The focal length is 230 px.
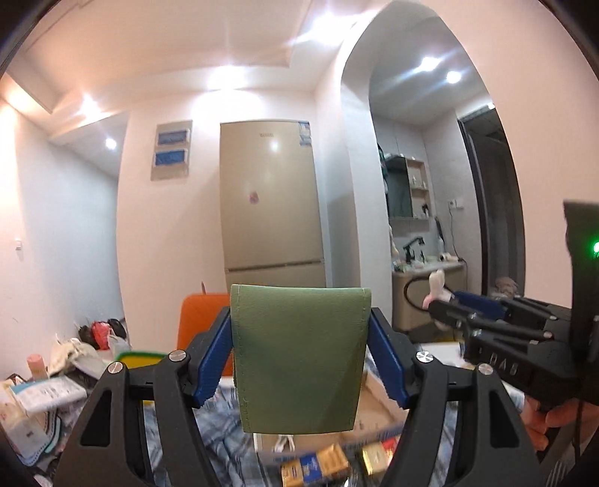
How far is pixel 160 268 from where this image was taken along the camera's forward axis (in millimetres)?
1481

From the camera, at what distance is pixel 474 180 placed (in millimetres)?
1552

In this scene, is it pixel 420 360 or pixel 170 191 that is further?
pixel 170 191

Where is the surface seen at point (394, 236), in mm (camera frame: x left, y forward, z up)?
(-856, 1931, 118)

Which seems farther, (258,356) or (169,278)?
(169,278)

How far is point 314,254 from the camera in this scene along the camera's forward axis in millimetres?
1218

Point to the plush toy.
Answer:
(436, 285)

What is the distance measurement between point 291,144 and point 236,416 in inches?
49.09

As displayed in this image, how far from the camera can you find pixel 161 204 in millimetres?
1485

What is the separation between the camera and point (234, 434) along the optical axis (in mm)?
292

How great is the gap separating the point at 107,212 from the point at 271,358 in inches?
149.63

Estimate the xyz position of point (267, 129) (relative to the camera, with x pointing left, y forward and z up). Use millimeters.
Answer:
(175, 1162, 682)

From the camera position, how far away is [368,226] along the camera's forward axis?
54.54 inches

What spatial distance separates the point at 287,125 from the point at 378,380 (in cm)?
128.5

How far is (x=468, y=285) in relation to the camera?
1693 mm

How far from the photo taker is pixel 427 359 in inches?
2.79

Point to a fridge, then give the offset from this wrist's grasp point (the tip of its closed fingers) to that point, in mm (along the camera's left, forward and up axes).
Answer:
(270, 202), offset (146, 1034, 278)

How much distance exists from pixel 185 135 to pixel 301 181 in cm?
111.9

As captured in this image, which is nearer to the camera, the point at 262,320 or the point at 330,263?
the point at 262,320

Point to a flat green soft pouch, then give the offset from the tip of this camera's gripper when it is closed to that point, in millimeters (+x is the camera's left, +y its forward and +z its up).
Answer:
(296, 356), offset (1, -23, -19)
